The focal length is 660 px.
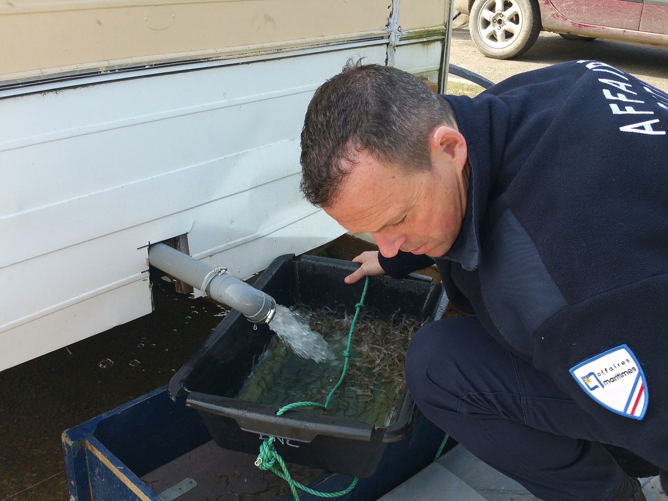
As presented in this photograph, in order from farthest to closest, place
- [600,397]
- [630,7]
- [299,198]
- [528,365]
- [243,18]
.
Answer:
1. [630,7]
2. [299,198]
3. [243,18]
4. [528,365]
5. [600,397]

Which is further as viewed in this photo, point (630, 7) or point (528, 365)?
point (630, 7)

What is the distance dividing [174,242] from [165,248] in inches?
4.4

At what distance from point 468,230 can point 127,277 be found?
115cm

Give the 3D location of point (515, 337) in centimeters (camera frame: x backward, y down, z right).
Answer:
(-132, 17, 36)

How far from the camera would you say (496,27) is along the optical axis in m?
7.34

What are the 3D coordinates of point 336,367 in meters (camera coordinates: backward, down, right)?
(-2.36, 0.42, 0.01)

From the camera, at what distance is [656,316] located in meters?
1.11

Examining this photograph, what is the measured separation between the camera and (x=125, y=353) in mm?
2650

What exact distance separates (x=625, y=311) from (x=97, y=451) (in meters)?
1.31

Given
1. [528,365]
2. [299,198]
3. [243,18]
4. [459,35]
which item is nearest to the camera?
[528,365]

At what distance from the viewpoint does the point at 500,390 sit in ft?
5.05

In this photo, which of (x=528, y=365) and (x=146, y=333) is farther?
(x=146, y=333)

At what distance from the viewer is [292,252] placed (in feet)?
8.55

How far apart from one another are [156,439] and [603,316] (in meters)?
1.44

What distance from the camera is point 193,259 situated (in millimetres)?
2087

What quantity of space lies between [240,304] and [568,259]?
1.12 m

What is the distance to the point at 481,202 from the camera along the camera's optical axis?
1.28 metres

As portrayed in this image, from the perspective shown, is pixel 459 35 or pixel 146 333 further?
pixel 459 35

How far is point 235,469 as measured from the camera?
6.90 ft

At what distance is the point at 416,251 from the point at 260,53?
1033mm

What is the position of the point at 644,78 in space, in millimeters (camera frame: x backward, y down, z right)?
(-6830, -1784, 3227)

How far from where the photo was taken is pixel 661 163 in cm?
119
